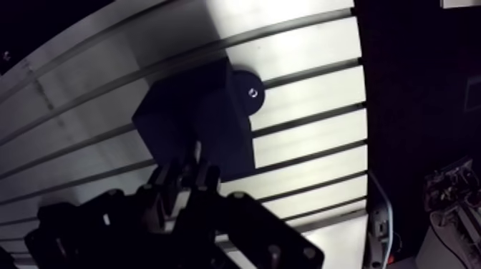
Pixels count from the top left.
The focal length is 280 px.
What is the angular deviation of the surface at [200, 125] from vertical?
84 deg

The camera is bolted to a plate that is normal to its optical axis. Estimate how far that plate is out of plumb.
57 deg

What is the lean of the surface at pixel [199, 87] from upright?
3 deg

